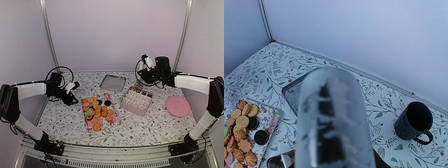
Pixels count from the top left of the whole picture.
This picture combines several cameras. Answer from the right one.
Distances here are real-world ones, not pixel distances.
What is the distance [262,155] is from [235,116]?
178 mm

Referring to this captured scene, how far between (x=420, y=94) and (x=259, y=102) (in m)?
0.612

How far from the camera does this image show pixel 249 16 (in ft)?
1.640

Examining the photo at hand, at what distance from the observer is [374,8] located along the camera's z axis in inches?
11.70

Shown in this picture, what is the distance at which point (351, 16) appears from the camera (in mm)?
356

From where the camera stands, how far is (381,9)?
0.946 ft

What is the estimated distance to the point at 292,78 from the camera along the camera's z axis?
0.447 meters

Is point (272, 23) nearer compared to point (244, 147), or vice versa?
point (244, 147)

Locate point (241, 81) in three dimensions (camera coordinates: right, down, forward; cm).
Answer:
(-44.7, -1.1, 44.0)

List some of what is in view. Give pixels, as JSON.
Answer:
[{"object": "dark mug", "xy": [413, 122]}]

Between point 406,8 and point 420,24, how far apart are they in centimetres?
5.8

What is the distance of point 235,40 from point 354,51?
669mm

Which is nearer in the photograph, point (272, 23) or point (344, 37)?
point (344, 37)

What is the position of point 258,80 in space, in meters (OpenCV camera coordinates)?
(-0.339, -0.015, 0.444)

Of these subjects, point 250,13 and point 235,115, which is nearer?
point 235,115

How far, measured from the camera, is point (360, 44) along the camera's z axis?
1.350 ft

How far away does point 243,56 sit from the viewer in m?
0.577

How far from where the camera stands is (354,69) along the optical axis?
1.585 feet
